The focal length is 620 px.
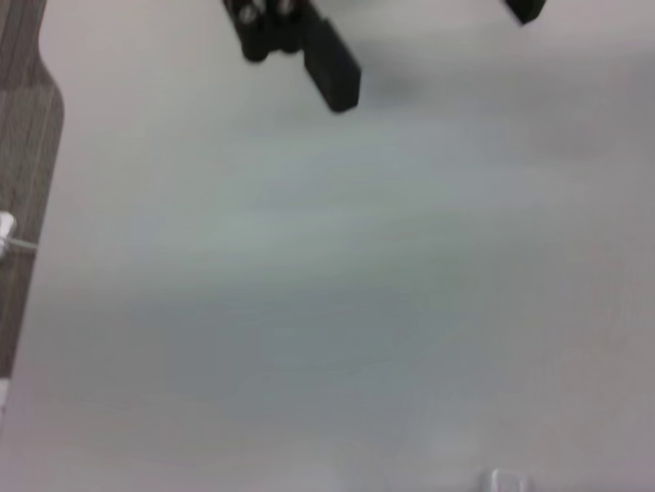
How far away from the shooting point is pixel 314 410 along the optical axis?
0.219m

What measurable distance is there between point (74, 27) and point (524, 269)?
25.9 centimetres

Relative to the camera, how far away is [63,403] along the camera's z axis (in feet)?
0.768

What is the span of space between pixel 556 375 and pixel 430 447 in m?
0.049

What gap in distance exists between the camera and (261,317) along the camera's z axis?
0.781ft

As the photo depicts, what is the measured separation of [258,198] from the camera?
0.263 m

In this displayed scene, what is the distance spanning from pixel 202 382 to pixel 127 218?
0.083 metres

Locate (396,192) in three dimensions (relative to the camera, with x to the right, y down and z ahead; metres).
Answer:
(0.026, -0.023, 0.255)

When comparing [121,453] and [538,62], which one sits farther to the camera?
[538,62]

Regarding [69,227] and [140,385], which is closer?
[140,385]

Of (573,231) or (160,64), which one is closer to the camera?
(573,231)

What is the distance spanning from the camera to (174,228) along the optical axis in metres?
0.262

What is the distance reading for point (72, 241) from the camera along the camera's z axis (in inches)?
10.49

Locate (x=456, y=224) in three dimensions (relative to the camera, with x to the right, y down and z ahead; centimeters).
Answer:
(4.8, -0.9, 24.4)

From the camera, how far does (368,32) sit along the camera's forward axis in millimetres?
297

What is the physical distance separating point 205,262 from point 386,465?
106 mm

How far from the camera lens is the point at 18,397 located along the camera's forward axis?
238mm
